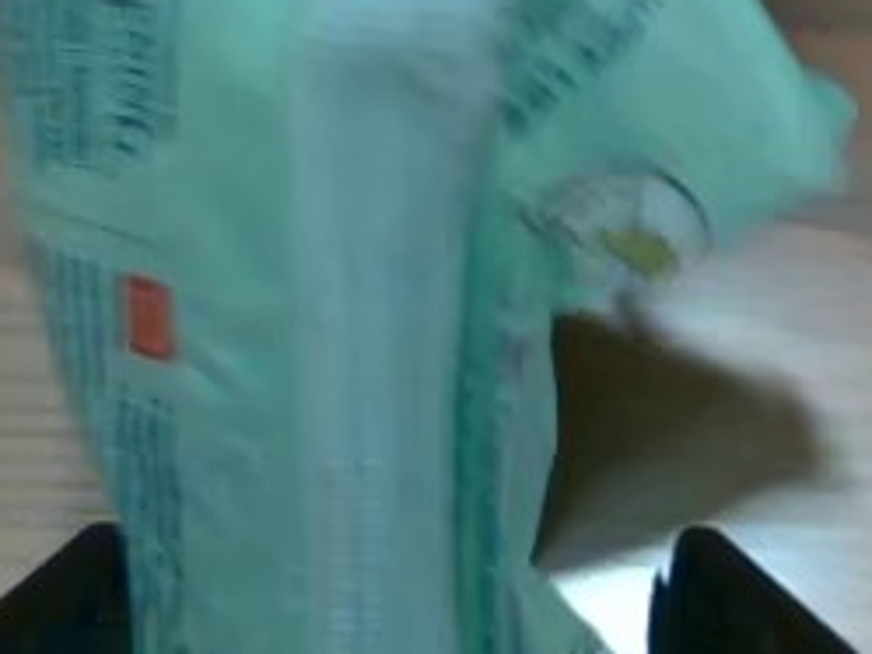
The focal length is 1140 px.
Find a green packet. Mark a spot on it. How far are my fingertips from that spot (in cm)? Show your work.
Where the fingertips would meet: pixel (380, 592), depth: about 9.5 cm
Green packet: pixel (407, 96), depth: about 8.4 cm
Forward = object depth - fingertip depth = 8.4 - 9.5 = -1.1 cm
Right of the fingertips: about 0.2 cm
Down from the fingertips: about -4.1 cm
Total distance = sqrt(forward^2 + right^2 + down^2) = sqrt((-1.1)^2 + 0.2^2 + (-4.1)^2) = 4.2 cm
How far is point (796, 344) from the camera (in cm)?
11.4
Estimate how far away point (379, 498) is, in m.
0.090
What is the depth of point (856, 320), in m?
0.113
